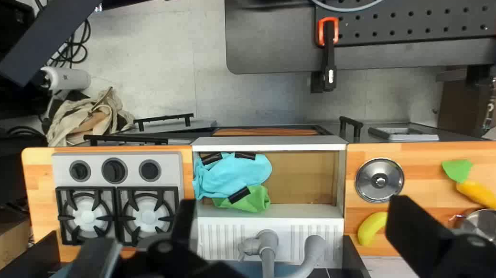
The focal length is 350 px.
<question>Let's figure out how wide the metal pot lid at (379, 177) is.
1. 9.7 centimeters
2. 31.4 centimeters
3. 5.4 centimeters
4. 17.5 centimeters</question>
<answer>1. 9.7 centimeters</answer>
